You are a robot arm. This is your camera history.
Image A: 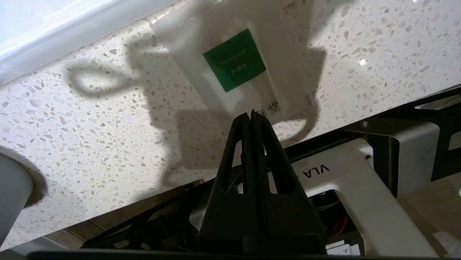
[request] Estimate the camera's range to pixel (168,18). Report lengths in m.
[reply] 0.124
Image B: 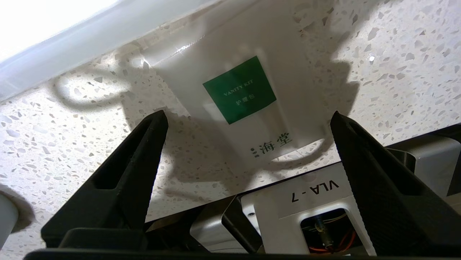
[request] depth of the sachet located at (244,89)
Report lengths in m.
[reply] 0.121
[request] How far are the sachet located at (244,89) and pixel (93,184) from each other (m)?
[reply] 0.079
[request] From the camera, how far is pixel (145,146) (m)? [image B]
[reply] 0.109
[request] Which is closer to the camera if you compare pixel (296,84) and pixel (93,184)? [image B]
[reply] pixel (93,184)
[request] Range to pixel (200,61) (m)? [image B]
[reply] 0.111
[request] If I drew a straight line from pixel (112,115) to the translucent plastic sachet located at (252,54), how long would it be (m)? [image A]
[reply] 0.100
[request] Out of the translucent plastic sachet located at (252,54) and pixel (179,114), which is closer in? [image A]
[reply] translucent plastic sachet located at (252,54)
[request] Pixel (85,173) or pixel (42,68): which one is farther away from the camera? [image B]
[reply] pixel (85,173)
